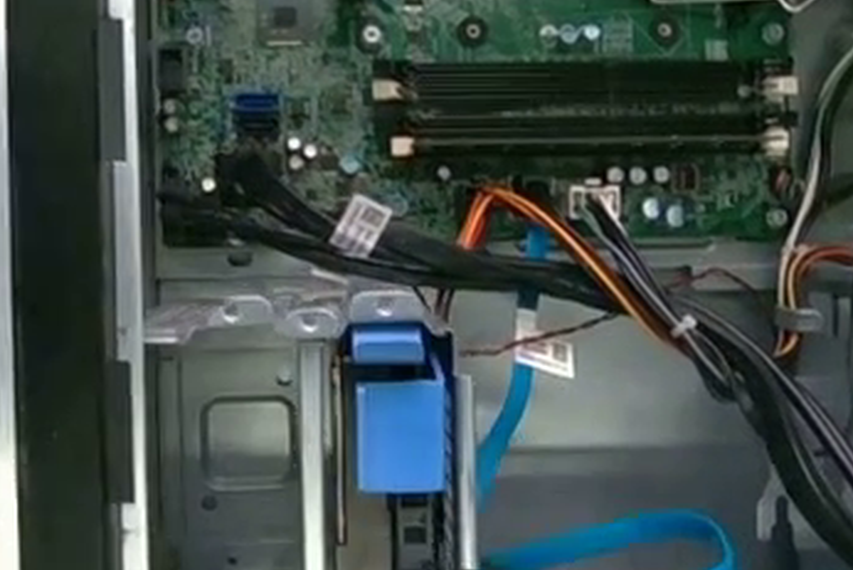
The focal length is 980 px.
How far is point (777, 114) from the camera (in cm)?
36.6
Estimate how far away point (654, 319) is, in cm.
32.4
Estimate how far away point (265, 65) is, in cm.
37.0
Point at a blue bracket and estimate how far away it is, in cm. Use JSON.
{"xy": [400, 376], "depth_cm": 23.6}
